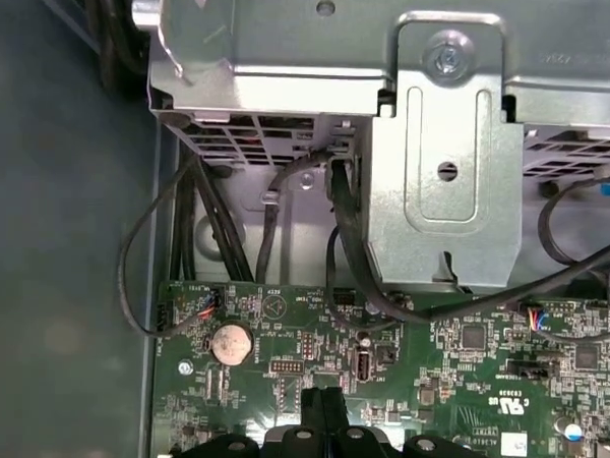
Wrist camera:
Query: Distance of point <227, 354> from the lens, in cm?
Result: 19.8 cm.
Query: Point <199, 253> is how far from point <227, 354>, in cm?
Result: Around 5.8 cm, point to point.
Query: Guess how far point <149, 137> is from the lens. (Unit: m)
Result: About 0.192 m from the camera.
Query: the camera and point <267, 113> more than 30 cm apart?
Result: no
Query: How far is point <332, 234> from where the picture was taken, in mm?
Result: That's 211 mm.
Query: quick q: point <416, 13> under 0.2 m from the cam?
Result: yes
